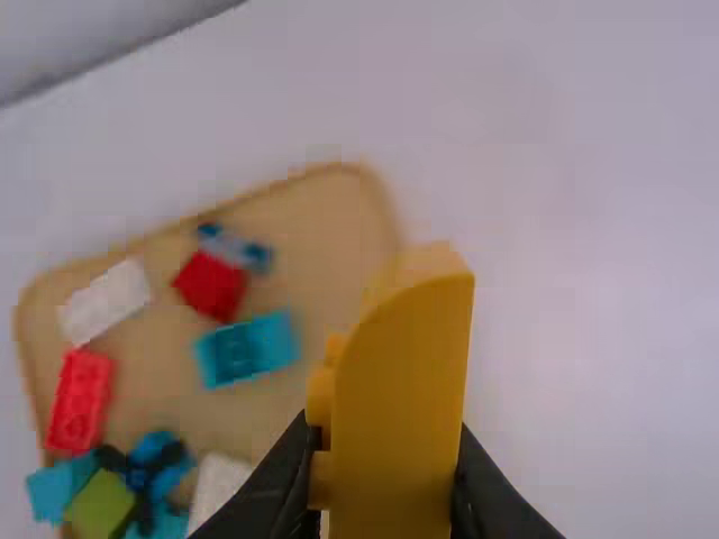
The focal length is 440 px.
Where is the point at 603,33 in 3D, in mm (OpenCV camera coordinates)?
(136, -139, 251)

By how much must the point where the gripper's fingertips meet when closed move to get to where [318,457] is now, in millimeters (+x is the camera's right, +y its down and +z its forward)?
(-8, -7, -30)

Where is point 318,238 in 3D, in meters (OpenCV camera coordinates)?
(-0.031, -0.022, 0.272)

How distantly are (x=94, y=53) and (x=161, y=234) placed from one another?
149 mm

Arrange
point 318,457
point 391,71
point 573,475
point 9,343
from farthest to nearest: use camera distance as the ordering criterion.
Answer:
point 9,343
point 391,71
point 573,475
point 318,457

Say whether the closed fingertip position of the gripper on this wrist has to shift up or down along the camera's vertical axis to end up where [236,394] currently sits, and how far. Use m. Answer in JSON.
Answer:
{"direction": "down", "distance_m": 0.042}

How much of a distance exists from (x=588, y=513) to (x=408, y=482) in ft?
0.765

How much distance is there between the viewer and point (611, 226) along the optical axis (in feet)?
0.800

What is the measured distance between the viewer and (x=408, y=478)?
62mm

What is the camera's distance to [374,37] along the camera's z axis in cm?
27.6

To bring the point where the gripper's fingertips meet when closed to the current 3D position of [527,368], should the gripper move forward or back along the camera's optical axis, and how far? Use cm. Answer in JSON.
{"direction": "forward", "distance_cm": 15.3}

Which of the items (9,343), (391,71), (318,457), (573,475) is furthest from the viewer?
(9,343)

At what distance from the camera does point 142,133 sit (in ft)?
0.993

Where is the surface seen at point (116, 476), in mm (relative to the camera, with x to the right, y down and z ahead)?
(-156, 125, 268)

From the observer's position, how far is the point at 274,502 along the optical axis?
0.190 ft

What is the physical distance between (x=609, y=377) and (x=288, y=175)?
0.723ft

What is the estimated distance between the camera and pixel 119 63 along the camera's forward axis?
12.23 inches

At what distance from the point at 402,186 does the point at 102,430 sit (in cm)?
25.6

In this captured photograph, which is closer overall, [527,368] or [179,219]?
[527,368]

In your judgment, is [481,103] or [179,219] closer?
[481,103]

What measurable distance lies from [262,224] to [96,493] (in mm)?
194

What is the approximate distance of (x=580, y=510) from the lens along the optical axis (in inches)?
9.39

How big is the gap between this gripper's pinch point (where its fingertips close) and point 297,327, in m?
0.182

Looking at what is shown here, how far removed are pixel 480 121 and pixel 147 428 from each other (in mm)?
288

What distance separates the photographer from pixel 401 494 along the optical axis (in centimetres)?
6.2

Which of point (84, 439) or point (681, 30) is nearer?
point (681, 30)

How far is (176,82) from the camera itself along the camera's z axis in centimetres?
30.0
